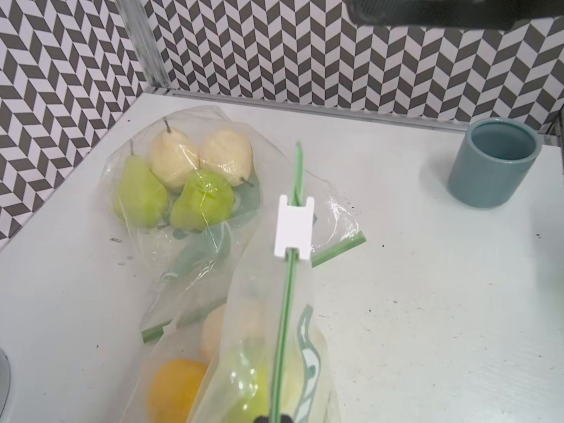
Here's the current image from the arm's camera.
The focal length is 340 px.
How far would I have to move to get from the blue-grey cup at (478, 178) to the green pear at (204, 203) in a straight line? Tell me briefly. The blue-grey cup at (478, 178) and the green pear at (204, 203) are 31.1 centimetres apart.
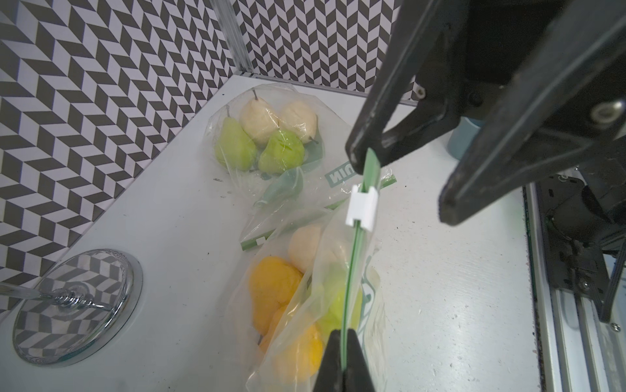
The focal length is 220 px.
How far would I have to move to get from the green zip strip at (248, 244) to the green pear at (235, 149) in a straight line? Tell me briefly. The green zip strip at (248, 244) and the green pear at (235, 149) are 15.4 centimetres apart.
